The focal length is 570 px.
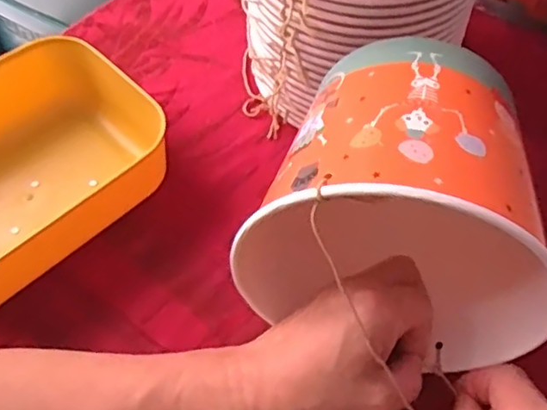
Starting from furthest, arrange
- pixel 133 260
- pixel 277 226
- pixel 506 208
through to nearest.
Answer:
1. pixel 133 260
2. pixel 277 226
3. pixel 506 208

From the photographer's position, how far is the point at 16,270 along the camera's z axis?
0.357m

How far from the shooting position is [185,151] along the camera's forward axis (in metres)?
0.448

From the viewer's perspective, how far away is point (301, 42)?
0.379 meters

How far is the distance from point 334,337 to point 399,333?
0.034 m

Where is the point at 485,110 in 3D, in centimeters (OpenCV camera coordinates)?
(11.0, -4.9, 28.7)

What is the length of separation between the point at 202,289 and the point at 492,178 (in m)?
0.210

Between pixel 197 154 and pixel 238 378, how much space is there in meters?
0.206

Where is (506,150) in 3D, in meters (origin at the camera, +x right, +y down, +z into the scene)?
(0.115, -0.027, 0.274)

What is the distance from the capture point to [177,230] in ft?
1.356

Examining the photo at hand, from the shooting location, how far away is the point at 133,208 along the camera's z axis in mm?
416

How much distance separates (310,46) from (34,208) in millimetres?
226

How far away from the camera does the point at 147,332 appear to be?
372 millimetres

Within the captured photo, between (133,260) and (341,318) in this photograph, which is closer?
(341,318)

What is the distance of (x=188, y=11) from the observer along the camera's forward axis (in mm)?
540

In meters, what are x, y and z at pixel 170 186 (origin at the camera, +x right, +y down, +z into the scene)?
(-0.075, -0.014, 0.430)

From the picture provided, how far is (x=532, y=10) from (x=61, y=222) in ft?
1.397

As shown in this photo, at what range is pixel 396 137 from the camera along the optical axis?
0.260 metres

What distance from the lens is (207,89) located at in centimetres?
48.4

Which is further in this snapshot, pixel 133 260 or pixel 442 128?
pixel 133 260

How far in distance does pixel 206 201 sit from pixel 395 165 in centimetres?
20.3

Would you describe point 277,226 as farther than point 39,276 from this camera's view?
No

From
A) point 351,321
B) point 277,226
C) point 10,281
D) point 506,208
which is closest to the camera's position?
point 506,208
